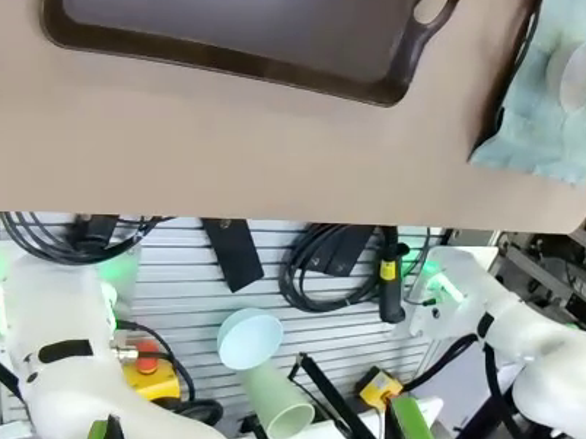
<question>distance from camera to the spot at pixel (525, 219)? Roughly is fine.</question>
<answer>About 0.89 m</answer>
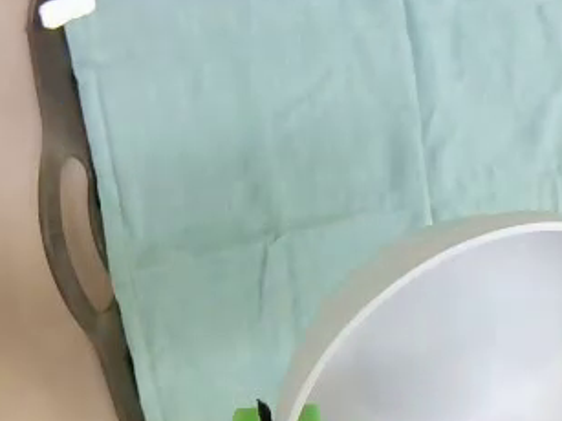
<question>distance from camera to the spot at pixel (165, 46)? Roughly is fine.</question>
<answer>About 0.35 m</answer>
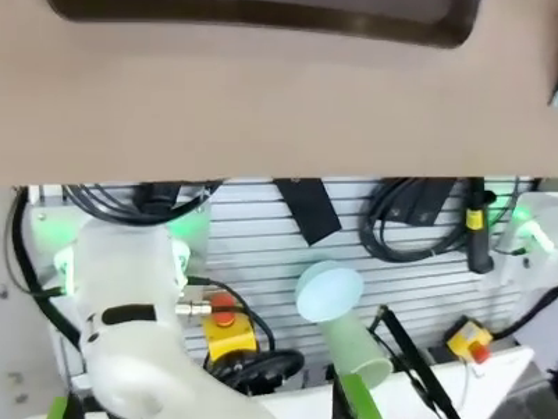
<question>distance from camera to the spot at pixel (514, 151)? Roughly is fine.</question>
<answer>About 0.61 m</answer>
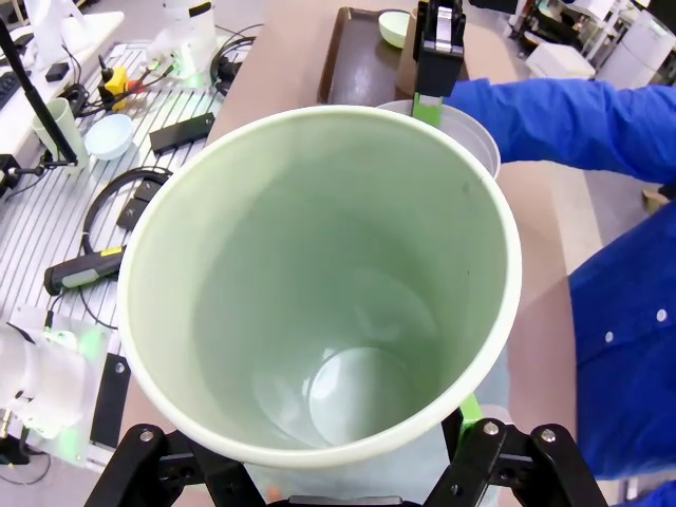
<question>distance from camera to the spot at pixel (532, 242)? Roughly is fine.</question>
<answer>About 0.56 m</answer>
